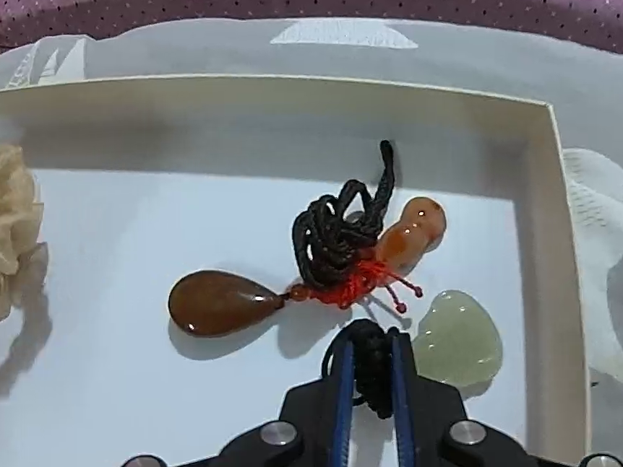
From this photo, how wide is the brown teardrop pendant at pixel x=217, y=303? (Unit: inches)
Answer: 0.9 inches
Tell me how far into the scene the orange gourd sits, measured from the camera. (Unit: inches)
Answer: 6.3 inches
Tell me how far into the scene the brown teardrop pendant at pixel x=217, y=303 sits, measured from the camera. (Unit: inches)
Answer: 5.6 inches
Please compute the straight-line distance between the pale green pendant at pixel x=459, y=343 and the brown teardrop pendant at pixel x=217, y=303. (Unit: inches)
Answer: 3.2 inches
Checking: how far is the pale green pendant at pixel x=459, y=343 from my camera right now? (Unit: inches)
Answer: 5.5 inches
